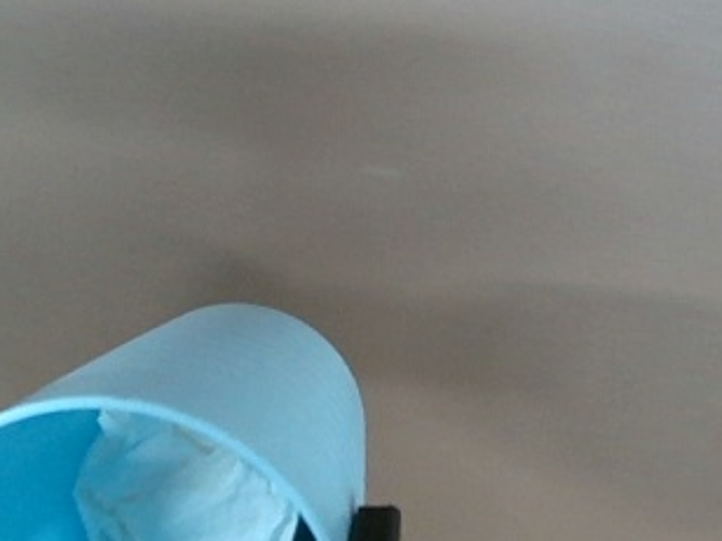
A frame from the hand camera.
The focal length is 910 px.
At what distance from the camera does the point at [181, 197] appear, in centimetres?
28.6
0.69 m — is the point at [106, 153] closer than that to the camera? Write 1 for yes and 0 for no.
1
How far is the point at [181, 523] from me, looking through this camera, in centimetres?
20.8
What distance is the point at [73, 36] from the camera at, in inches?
10.9
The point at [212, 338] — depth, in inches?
7.5
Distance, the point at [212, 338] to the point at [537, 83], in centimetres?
12.3
